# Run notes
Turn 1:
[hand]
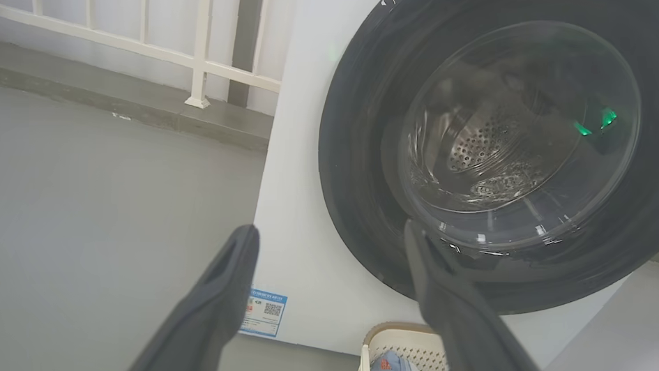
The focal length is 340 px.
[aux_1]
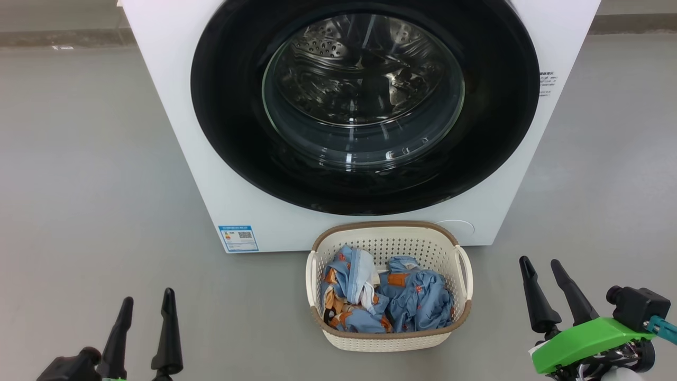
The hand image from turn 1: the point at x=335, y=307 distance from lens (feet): 1.9
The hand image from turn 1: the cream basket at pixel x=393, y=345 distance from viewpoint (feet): 1.9
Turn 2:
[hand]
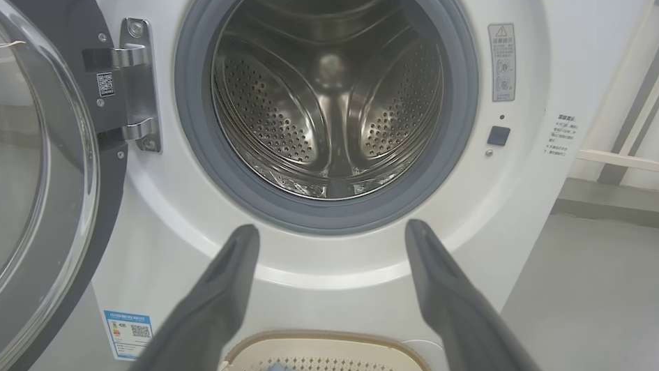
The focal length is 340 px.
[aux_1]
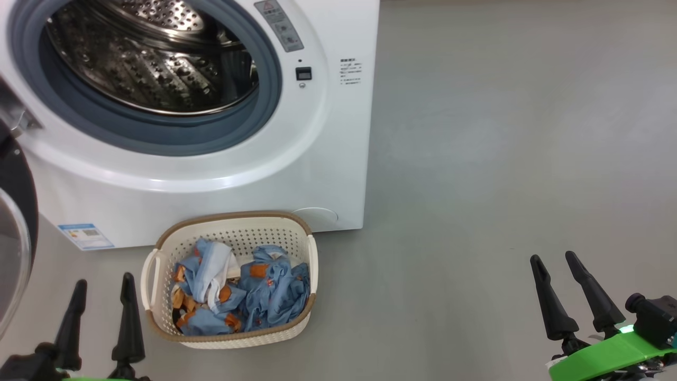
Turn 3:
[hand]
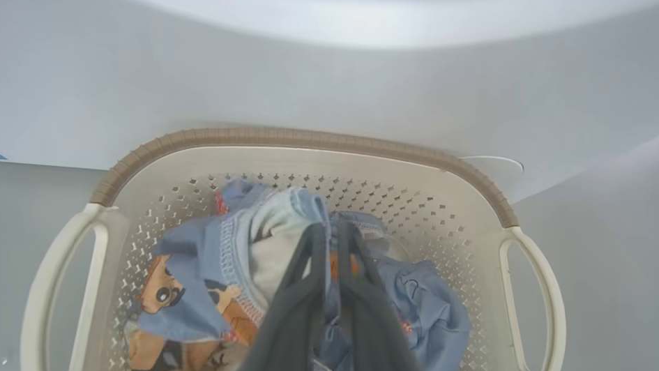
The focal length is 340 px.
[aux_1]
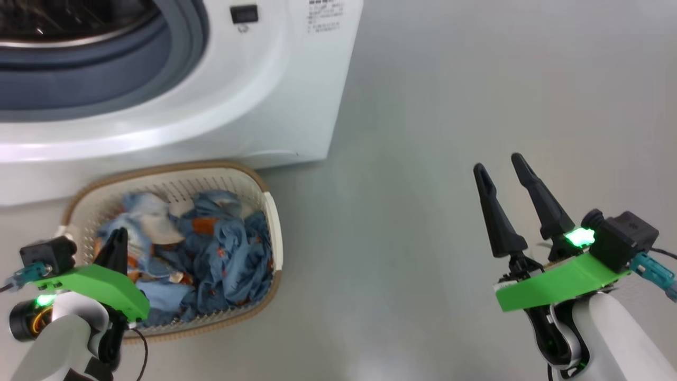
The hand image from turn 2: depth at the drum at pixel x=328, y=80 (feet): 1.3
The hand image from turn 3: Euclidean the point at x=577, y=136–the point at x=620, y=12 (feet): 0.4
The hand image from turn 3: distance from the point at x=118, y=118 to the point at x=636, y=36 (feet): 1.1
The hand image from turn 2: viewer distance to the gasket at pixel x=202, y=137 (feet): 1.3
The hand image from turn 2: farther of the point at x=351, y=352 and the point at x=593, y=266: point at x=593, y=266
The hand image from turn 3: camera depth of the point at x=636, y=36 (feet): 0.5
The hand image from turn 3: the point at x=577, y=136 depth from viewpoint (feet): 0.8
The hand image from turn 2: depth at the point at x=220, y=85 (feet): 1.3
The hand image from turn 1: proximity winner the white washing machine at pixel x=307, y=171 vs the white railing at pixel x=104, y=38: white washing machine
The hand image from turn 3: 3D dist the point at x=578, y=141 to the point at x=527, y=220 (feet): 0.6
